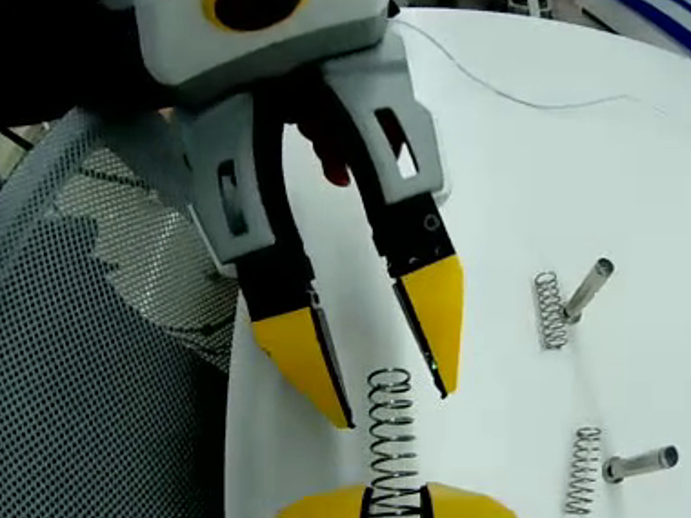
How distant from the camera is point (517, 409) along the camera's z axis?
0.191 metres

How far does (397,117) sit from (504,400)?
6.49 inches

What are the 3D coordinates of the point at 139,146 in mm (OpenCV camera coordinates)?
(-144, -81, 232)

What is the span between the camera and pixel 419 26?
21.00 inches

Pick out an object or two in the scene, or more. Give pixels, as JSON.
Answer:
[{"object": "held spring", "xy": [393, 435]}]

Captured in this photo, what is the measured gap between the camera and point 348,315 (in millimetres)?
241

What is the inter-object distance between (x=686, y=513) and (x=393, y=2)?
76.2cm

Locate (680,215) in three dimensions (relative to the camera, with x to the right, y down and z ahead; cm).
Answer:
(31.3, -5.5, 26.2)

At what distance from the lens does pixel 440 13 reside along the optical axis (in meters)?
0.575

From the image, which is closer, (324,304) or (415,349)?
(415,349)

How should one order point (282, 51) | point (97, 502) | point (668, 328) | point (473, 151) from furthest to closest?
point (473, 151) → point (668, 328) → point (97, 502) → point (282, 51)

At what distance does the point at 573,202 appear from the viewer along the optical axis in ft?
0.913

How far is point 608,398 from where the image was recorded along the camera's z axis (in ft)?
0.601

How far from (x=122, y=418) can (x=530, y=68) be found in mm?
566

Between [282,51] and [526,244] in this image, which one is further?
[526,244]

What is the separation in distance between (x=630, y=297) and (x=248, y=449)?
0.910 ft

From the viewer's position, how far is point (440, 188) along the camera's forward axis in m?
0.120

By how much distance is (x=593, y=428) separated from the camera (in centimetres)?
17.4
